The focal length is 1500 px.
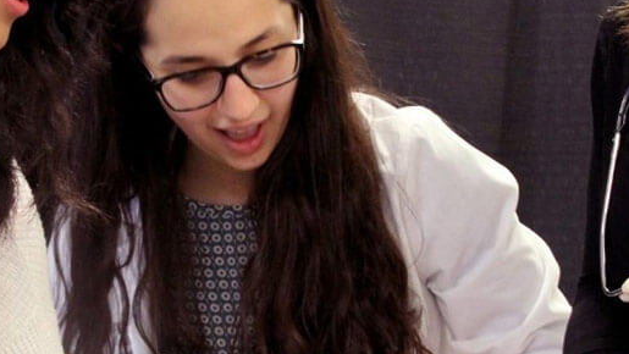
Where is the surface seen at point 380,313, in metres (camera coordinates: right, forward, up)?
(0.08, 1.80, -0.16)

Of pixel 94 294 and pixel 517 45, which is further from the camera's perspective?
pixel 517 45

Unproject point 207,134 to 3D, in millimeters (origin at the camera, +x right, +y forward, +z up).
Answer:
(-121, 1698, 47)

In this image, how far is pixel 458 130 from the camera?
7.97 ft

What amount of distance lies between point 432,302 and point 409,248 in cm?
9

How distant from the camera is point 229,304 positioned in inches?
72.1

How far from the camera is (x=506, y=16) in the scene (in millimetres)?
2450

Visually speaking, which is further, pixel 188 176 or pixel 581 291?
pixel 188 176

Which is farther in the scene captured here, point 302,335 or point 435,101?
point 435,101

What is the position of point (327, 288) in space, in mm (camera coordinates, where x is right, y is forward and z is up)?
(16, 1772, -132)

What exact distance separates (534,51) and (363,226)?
795 mm

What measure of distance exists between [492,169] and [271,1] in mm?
357

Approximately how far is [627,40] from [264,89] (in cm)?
40

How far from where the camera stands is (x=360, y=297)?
179 centimetres

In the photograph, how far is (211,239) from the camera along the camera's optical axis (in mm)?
1828

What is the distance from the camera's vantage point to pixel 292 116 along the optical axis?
1779 millimetres

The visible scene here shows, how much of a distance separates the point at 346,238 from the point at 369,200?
0.17ft

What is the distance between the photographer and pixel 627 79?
4.96ft

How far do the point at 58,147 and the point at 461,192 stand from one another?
0.56m

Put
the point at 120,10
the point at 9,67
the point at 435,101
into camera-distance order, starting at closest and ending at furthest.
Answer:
the point at 9,67, the point at 120,10, the point at 435,101

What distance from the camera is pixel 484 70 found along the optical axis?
2.43 m

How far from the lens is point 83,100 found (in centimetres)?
176

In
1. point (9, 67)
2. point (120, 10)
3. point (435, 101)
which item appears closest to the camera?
point (9, 67)
